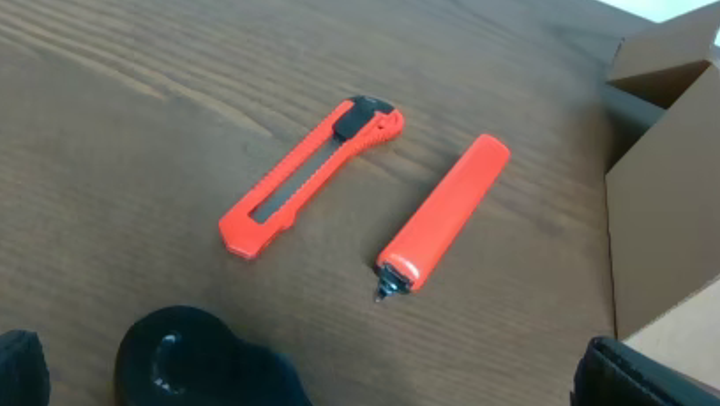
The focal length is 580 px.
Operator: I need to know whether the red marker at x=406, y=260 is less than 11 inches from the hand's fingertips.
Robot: yes
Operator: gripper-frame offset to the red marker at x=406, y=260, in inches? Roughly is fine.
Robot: 2 inches to the right, 3 inches down, 5 inches forward
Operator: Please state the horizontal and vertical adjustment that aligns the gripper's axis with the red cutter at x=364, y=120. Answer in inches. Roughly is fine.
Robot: 1 inch to the right, 2 inches down
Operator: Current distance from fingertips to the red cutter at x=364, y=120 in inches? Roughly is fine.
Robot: 9 inches
